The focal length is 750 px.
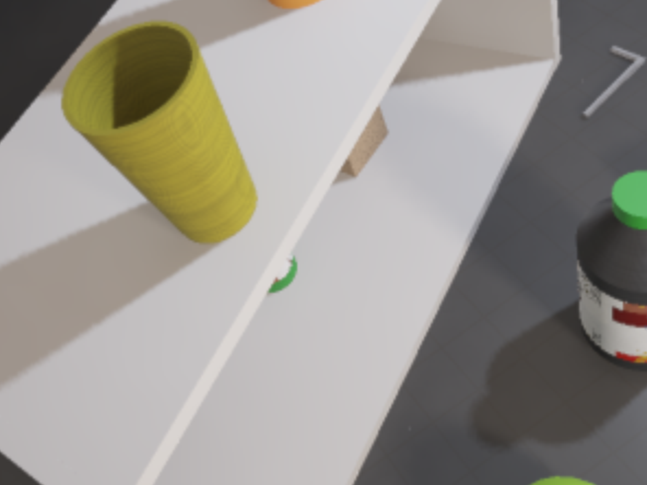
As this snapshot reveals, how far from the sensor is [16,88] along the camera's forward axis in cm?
76.0

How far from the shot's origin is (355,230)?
2.181 feet

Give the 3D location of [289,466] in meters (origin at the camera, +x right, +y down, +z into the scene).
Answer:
(-0.027, 0.161, 0.576)

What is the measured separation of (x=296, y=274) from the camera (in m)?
0.657

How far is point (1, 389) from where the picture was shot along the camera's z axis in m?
0.379

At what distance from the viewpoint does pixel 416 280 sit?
0.626 m

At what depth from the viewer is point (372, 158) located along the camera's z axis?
2.294ft

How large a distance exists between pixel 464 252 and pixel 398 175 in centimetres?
9.1

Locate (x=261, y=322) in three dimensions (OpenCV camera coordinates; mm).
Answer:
(-53, 66, 642)

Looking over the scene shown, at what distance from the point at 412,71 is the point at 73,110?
1.566ft

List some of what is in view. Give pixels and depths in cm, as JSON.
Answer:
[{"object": "bottle", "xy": [641, 274], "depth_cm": 46.5}, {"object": "cup", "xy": [169, 143], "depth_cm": 31.3}]

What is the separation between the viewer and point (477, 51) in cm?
73.2

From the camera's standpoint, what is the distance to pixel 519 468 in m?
0.552
